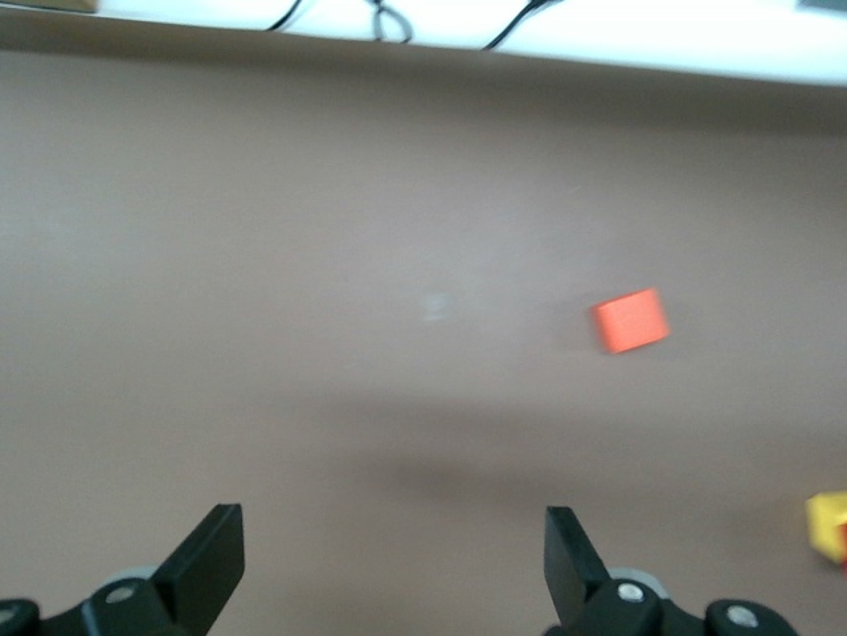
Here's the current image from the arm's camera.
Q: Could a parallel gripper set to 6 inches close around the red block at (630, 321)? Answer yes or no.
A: yes
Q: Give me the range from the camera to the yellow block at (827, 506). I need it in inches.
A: roughly 19.8 inches
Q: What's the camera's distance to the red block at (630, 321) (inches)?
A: roughly 19.6 inches
